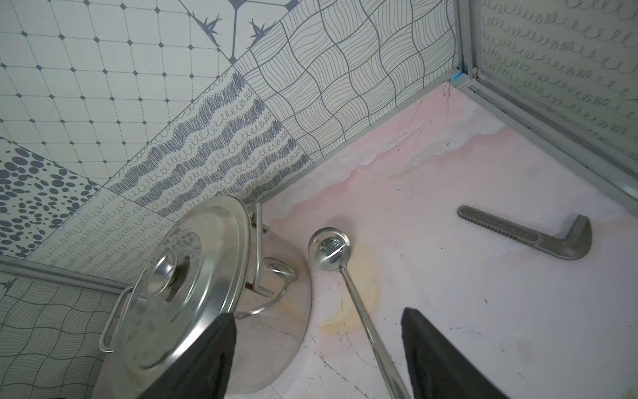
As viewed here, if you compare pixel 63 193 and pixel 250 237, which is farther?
pixel 63 193

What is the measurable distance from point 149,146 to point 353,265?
473 mm

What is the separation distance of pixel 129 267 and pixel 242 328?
715 mm

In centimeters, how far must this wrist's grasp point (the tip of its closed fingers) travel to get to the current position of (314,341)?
29.9

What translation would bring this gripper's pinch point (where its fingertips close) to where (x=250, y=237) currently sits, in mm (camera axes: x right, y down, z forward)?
(-85, 0, 194)

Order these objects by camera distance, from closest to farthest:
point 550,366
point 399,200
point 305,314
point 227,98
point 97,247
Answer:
1. point 550,366
2. point 305,314
3. point 399,200
4. point 227,98
5. point 97,247

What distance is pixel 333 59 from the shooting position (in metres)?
0.432

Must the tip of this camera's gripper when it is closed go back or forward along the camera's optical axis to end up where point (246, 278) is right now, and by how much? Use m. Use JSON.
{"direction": "forward", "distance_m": 0.163}

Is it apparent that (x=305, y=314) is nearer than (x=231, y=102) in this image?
Yes

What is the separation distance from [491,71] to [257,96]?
48.1cm

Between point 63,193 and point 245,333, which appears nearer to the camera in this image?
point 245,333

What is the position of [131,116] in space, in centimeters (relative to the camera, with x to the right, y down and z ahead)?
(-35.4, -13.9, 42.7)

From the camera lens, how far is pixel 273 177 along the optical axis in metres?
0.593

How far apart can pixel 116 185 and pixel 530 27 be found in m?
0.833

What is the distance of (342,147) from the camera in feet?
1.821

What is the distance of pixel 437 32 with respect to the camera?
0.438 metres

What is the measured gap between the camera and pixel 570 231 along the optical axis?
0.248m

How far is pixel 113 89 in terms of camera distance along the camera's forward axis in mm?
392

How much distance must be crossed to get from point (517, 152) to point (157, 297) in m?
0.535

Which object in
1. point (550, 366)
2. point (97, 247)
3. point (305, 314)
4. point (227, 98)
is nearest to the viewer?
point (550, 366)

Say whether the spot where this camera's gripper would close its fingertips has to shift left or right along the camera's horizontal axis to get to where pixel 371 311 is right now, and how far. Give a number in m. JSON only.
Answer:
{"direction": "right", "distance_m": 0.080}

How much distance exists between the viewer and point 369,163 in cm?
46.7

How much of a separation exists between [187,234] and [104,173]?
0.330 meters

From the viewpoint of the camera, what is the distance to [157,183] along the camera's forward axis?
536 millimetres

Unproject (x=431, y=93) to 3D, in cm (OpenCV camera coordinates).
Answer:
(24.2, -19.7, 46.8)

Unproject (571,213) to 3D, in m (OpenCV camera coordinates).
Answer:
(0.300, 0.021, 0.261)

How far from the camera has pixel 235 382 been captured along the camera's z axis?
279mm
